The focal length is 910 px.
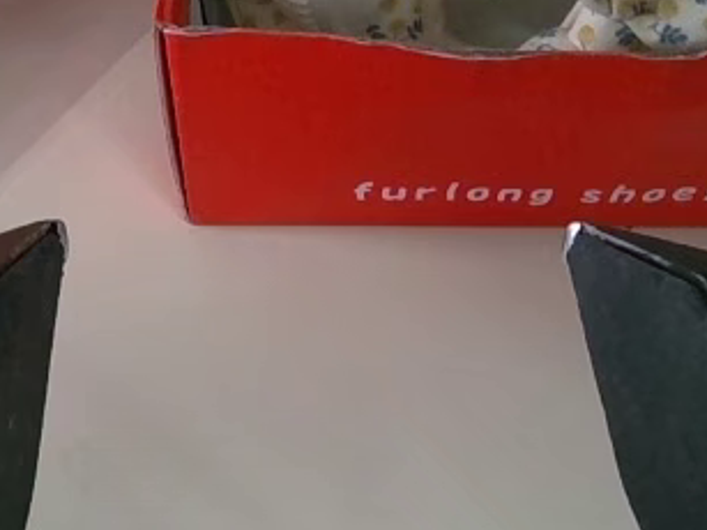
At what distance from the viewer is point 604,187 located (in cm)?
24.1

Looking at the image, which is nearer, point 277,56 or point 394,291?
point 277,56

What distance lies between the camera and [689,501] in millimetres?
83

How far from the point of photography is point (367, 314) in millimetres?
245

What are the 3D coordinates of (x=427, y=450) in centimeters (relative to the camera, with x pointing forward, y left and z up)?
(22.8, -1.7, -4.5)

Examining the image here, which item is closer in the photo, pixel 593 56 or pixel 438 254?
pixel 593 56

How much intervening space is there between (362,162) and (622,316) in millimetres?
138

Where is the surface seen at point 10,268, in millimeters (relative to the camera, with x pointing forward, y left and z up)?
(82, 32, 0)

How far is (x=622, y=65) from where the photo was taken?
19.9 centimetres

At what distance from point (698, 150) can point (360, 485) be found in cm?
11.5

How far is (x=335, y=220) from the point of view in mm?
254

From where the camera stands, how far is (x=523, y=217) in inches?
9.98

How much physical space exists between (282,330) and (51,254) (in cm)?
14.5

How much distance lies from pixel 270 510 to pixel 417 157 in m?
0.093

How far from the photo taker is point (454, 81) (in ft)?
0.662

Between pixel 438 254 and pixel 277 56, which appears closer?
pixel 277 56

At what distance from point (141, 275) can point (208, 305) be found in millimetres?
22

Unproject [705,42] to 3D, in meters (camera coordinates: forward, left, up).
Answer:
(0.215, -0.080, 0.051)

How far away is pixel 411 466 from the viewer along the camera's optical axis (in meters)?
0.226

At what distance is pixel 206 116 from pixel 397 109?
45 millimetres

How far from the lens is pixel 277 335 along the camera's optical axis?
242 mm
